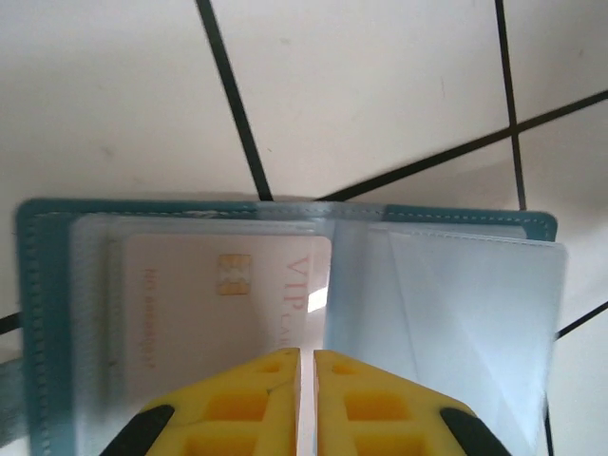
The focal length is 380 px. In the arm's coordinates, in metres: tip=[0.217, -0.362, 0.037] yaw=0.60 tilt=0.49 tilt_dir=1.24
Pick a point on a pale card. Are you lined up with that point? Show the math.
Pale card: pixel (218, 304)
Going straight down, the gripper lands at: (285, 339)
Gap right in the image ≈ -0.018 m
Gap up in the image ≈ 0.012 m
Image right, in the arm's axes = (cos(yaw), sin(yaw)) = (cos(0.60), sin(0.60)) = (0.825, 0.565)
Image up, in the arm's axes = (-sin(yaw), cos(yaw)) = (-0.565, 0.825)
Move = gap right × image right + gap up × image up = -0.018 × (0.825, 0.565) + 0.012 × (-0.565, 0.825) = (-0.022, 0.000) m
New position = tip + move = (0.217, -0.362) + (-0.022, 0.000) = (0.195, -0.362) m
Distance to move = √((-0.022)² + 0.000²) = 0.022 m
Lined up (within 0.02 m)? 0.022 ≥ 0.02, so no
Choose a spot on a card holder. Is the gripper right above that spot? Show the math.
Card holder: pixel (43, 313)
Going straight down, the gripper lands at: (285, 339)
Gap right in the image ≈ -0.061 m
Gap up in the image ≈ 0.012 m
Image right, in the arm's axes = (cos(yaw), sin(yaw)) = (cos(0.60), sin(0.60)) = (0.825, 0.565)
Image up, in the arm's axes = (-sin(yaw), cos(yaw)) = (-0.565, 0.825)
Move = gap right × image right + gap up × image up = -0.061 × (0.825, 0.565) + 0.012 × (-0.565, 0.825) = (-0.057, -0.025) m
New position = tip + move = (0.217, -0.362) + (-0.057, -0.025) = (0.160, -0.387) m
Distance to move = √((-0.057)² + (-0.025)²) = 0.062 m
Lined up (within 0.02 m)? 0.062 ≥ 0.02, so no
